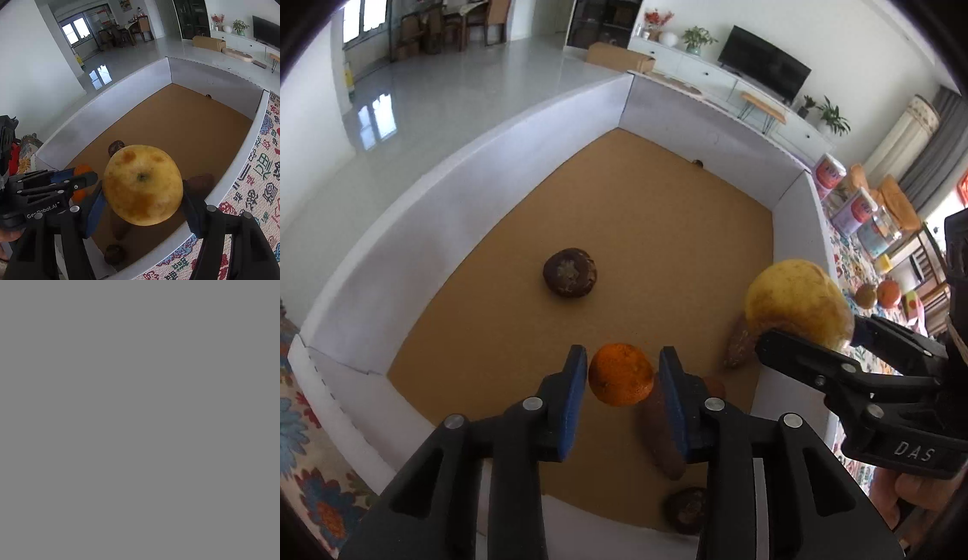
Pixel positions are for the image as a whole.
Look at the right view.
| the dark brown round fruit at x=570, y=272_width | 43 mm |
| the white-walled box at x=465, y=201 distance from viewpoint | 166 mm |
